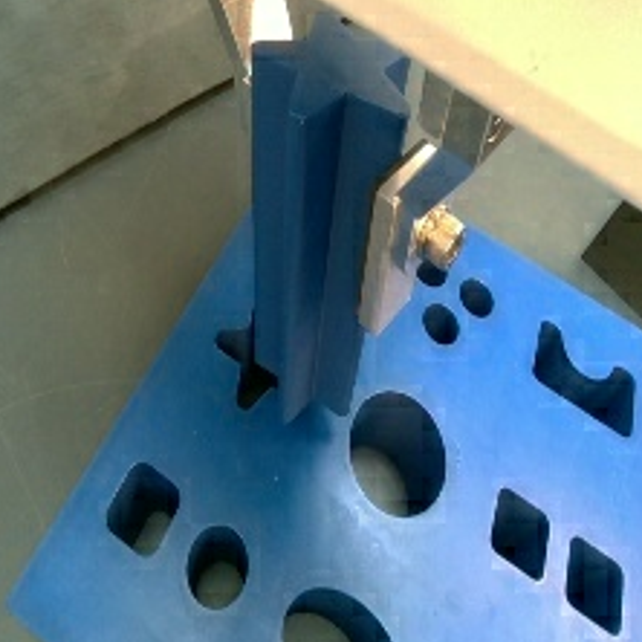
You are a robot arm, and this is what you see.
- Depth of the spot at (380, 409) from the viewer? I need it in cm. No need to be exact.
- About 22cm from the camera.
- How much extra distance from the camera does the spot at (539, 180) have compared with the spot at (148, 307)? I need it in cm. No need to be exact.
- The spot at (539, 180) is farther by 11cm.
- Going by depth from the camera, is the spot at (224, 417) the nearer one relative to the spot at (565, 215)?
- yes
